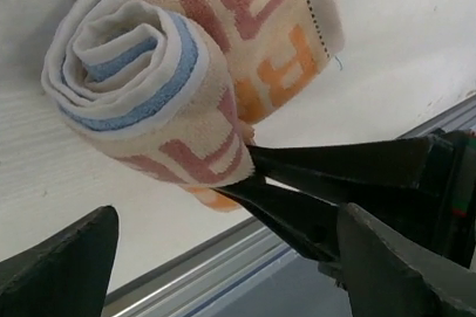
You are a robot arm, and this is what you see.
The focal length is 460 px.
How far left or right of the fingertips is the towel at x=171, y=78 in centimeters? Roughly is fine. Format: JSON Count right as positive.
Answer:
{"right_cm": -2}
how far forward must the claw go to be level with the towel at x=171, y=78
Measure in centimeters. Roughly is fine. Format: JSON
Answer:
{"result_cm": 3}
